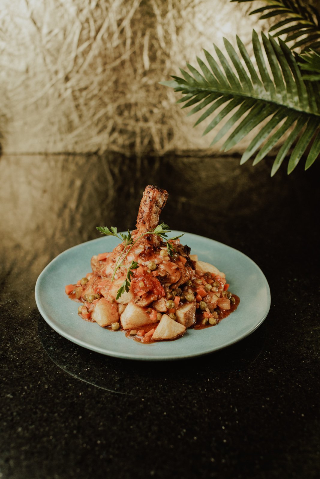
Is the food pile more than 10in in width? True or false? false
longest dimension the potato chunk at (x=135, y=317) 1.5in
